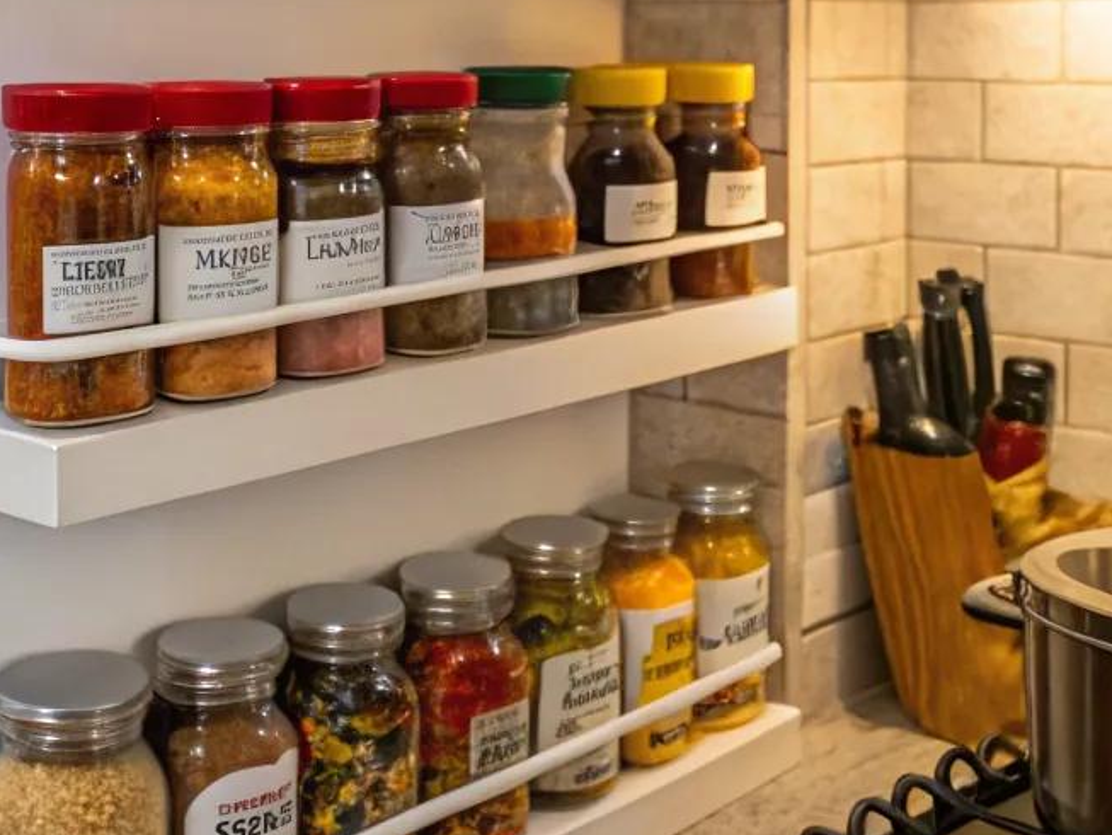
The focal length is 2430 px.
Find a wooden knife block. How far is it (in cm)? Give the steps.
Pixel: (930, 587)
Edge pixels: (855, 409), (978, 742)
Apparent size = sqrt((978 - 855)^2 + (742 - 409)^2) = 355 px
Real size ≈ 18.5 cm
Depth = focal length * real size / apparent size = 2430 * 18.5 / 355 = 126.6 cm
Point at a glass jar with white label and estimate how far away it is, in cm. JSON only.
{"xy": [227, 783], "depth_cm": 96.2}
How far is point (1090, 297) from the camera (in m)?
1.303
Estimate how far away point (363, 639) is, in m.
1.018
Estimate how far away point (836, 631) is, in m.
1.313
